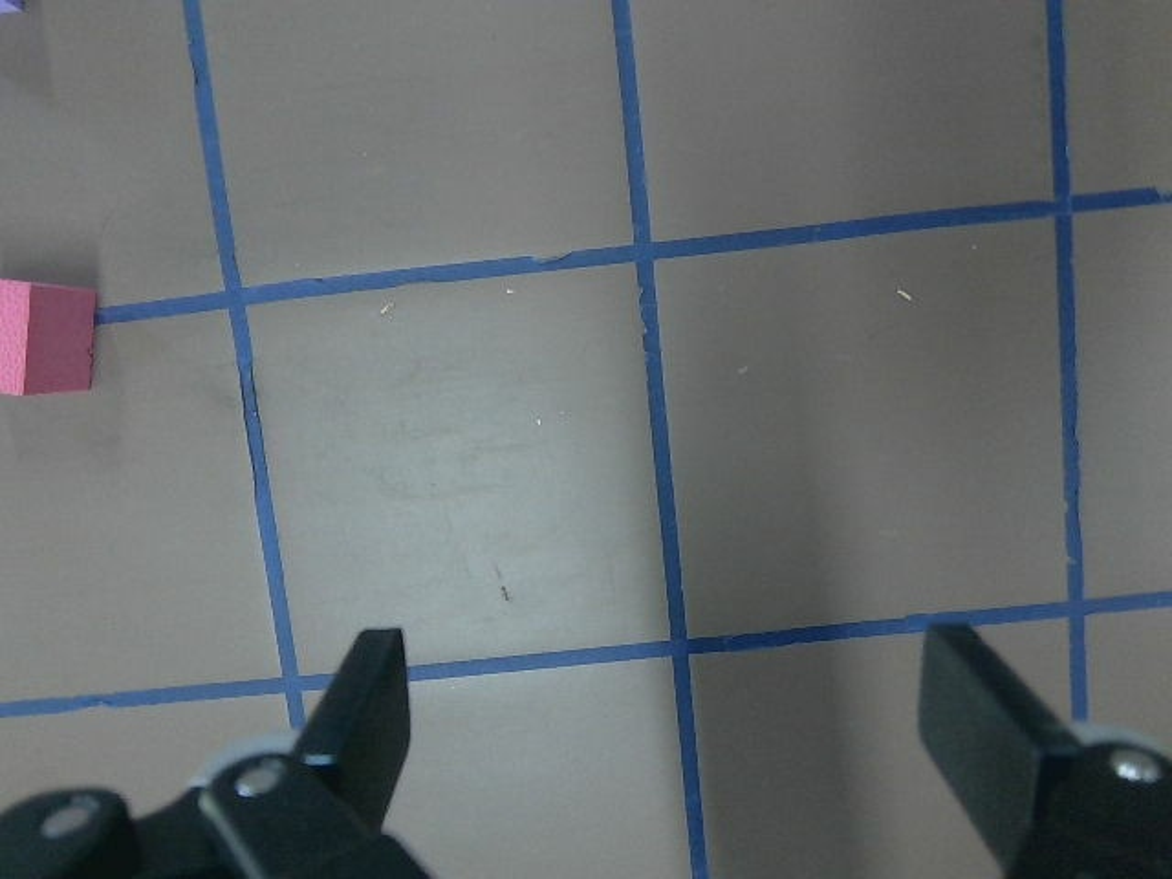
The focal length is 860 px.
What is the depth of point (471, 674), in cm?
53.1
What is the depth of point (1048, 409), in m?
0.506
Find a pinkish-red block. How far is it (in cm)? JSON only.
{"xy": [46, 321], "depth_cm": 46.2}
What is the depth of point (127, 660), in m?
0.532
